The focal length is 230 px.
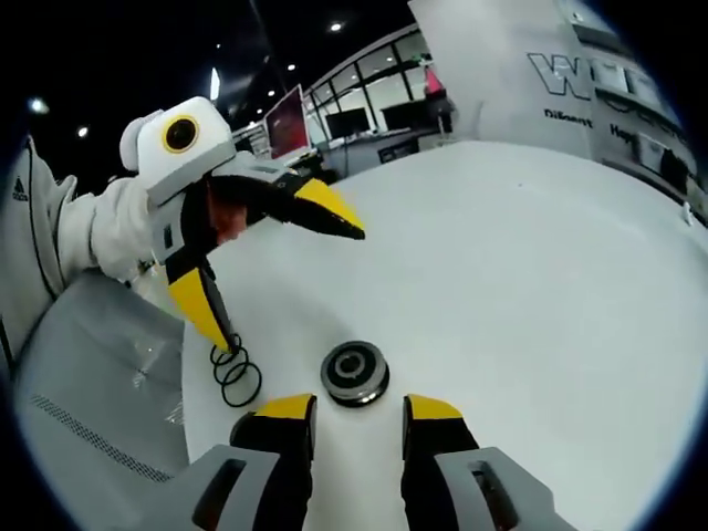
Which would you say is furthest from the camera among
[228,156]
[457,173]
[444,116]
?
[444,116]

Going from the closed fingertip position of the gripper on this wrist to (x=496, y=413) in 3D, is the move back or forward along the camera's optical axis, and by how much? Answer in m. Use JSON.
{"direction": "back", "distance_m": 0.025}

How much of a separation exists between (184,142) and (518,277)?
28.5 cm

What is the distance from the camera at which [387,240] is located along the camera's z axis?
0.286 metres

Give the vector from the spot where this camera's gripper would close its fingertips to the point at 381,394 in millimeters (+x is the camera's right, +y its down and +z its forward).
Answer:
(11, 6, 4)

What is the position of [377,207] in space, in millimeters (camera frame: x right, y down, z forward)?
(37, -129, 389)

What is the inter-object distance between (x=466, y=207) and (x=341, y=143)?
256.1cm

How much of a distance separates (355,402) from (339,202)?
11.6 centimetres

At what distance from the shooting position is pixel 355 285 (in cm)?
23.2

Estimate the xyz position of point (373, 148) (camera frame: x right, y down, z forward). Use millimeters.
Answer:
(151, -1208, 1868)

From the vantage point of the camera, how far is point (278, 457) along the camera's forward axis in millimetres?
52

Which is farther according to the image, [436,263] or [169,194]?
[436,263]

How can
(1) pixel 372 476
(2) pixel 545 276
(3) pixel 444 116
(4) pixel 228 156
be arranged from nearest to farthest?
(1) pixel 372 476 → (4) pixel 228 156 → (2) pixel 545 276 → (3) pixel 444 116

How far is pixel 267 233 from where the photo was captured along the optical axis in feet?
1.499

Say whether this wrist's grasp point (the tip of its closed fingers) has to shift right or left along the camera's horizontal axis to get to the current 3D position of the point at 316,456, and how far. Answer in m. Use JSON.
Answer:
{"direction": "left", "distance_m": 0.028}

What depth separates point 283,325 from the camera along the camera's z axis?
0.701ft

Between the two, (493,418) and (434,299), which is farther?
(434,299)

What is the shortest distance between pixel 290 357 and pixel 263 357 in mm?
29

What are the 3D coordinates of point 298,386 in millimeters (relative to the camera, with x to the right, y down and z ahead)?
(-43, 77, 156)

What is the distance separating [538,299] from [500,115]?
6.263 feet

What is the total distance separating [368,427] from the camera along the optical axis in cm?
11.9

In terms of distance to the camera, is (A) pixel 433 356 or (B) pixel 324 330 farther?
(B) pixel 324 330

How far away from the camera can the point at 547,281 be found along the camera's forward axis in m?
0.157

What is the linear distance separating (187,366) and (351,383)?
207 millimetres

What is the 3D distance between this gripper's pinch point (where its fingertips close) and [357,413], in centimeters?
2.0

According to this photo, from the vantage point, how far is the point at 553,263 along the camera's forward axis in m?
0.169

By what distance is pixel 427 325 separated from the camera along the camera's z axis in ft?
0.552
